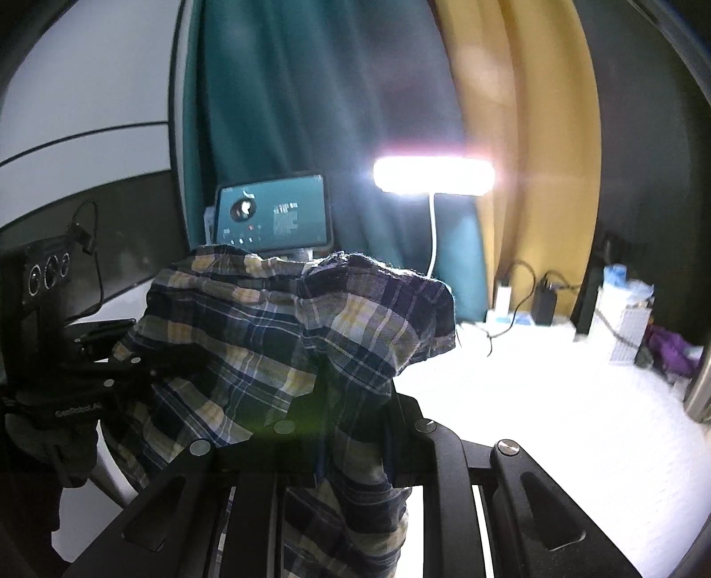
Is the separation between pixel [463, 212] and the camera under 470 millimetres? yes
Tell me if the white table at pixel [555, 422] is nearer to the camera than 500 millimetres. yes
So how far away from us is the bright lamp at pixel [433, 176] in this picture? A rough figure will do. 304 millimetres
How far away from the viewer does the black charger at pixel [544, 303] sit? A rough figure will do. 419 millimetres
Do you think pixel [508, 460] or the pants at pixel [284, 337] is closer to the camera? pixel [508, 460]
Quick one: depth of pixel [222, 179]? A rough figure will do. 583 millimetres
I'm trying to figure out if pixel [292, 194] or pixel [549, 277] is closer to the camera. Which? pixel [549, 277]
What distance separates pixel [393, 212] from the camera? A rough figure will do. 475 millimetres
